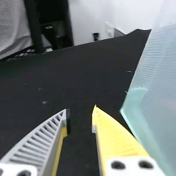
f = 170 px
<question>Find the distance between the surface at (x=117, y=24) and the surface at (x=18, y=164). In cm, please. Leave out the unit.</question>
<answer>145.5</answer>
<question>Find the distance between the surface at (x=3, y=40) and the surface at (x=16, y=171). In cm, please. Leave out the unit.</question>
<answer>56.3</answer>
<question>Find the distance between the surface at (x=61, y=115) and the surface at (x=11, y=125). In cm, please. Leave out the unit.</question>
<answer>18.7</answer>
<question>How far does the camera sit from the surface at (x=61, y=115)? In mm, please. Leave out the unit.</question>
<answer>112</answer>
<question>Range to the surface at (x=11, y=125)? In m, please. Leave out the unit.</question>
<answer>0.261</answer>
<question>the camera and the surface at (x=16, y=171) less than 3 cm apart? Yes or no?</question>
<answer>No</answer>
